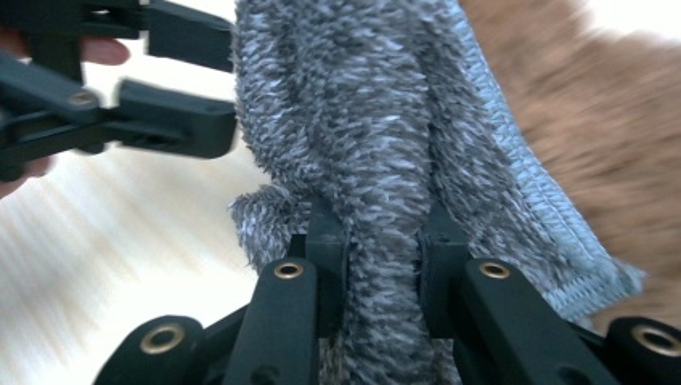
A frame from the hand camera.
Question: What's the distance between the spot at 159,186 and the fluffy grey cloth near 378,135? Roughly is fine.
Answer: Approx. 20 centimetres

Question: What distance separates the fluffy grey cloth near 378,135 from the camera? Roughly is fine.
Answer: Approx. 8 centimetres

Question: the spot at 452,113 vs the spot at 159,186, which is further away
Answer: The spot at 159,186

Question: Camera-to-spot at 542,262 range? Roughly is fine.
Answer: Approx. 11 centimetres

